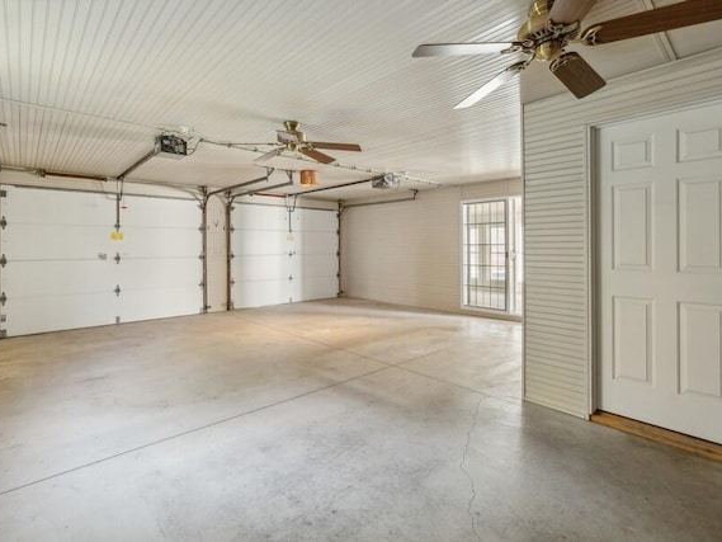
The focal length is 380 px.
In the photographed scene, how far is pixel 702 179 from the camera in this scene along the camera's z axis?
2481 mm

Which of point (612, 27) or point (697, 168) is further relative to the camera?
point (697, 168)

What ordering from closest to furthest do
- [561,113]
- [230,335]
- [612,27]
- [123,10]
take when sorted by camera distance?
[612,27]
[123,10]
[561,113]
[230,335]

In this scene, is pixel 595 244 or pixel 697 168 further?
pixel 595 244

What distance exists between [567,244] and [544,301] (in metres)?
0.51

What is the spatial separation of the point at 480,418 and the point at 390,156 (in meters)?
3.81

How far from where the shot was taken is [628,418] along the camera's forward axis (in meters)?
2.84

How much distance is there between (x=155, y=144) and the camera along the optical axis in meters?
4.57

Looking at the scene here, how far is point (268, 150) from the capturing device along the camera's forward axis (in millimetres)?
5032

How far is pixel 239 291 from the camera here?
865cm

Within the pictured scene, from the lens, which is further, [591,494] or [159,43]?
[159,43]

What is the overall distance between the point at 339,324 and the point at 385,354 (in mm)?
2097

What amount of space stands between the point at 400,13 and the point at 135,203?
6731 millimetres

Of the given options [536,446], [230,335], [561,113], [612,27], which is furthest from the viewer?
[230,335]

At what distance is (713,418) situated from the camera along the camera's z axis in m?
2.47

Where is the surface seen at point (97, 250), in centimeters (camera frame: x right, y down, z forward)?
(-464, -36, 684)

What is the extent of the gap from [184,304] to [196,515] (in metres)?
6.59

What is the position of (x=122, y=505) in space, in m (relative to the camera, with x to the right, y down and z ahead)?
(-1.25, 1.23, 2.03)

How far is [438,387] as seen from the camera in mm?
3668

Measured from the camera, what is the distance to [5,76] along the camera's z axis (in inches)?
115

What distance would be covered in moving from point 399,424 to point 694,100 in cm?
299

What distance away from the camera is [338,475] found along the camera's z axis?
2.27 metres

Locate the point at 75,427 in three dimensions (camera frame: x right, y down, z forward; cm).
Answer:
(-217, 119, 295)
